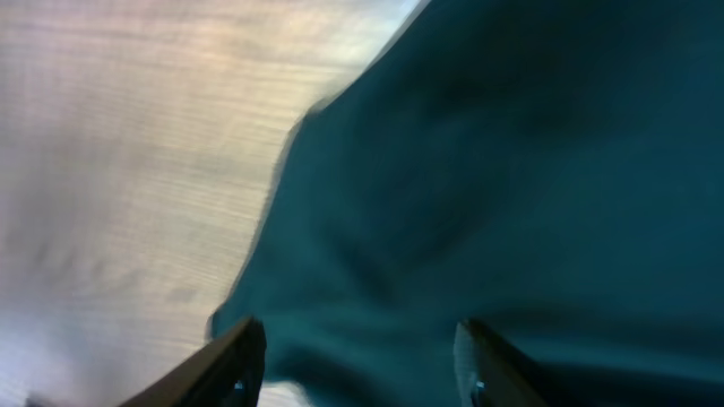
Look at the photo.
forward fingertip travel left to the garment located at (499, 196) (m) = 0.07
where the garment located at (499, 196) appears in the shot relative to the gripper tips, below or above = above
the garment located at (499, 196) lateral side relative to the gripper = right
